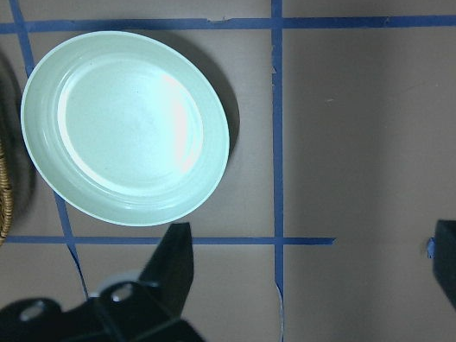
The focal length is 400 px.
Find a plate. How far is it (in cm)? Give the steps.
Location: (125, 126)
Edge pixels: (49, 52), (200, 204)
Apparent size = sqrt((200 - 49)**2 + (204 - 52)**2) = 214 px
Real size ~ 19.5 cm
Depth = focal length * real size / apparent size = 400 * 19.5 / 214 = 36.4 cm
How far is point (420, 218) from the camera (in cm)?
43.6
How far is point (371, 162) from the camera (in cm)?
41.3
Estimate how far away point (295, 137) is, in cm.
40.5
